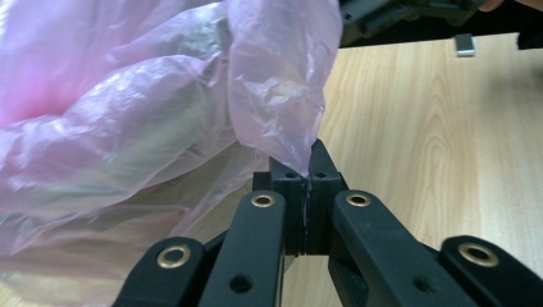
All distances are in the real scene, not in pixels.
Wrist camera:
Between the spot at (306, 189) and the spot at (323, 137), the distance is 28.2 cm.
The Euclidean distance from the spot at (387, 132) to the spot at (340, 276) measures 29.3 cm.
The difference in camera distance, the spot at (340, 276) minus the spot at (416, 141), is -23.8 cm.
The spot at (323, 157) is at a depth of 9.7 cm.
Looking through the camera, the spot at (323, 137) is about 36.0 cm away.
